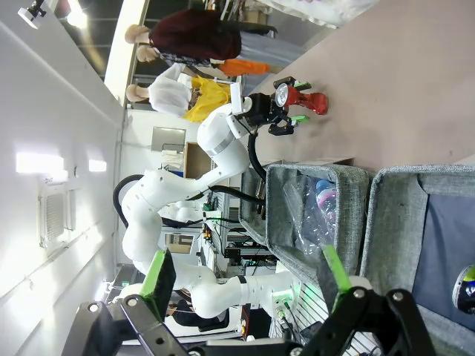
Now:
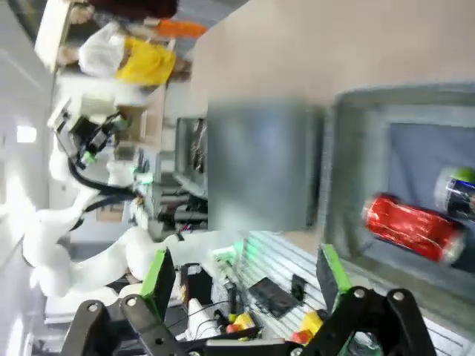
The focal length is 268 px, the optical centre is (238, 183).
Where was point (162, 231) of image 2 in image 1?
[227, 265]
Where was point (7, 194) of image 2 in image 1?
[76, 221]
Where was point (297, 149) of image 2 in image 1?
[343, 216]
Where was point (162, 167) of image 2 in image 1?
[231, 203]
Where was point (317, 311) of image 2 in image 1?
[360, 354]
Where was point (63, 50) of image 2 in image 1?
[132, 88]
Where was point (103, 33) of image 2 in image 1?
[171, 72]
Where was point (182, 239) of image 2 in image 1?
[245, 281]
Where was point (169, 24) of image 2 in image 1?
[235, 62]
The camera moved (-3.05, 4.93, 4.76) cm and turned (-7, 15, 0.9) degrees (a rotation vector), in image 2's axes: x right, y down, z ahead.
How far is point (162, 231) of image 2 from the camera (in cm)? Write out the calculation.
In image 1: (227, 265)
Lens distortion: small
With the camera's turn undone = (227, 265) rotated by (7, -15, -0.9) degrees = (157, 234)
Disparity in x = 157 - 162 = -5 px, too small to triangulate
Depth ~ 232.2 cm
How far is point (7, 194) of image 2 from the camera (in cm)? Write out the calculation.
In image 1: (76, 221)
Lens distortion: too large to triangulate
Depth ~ 249.4 cm
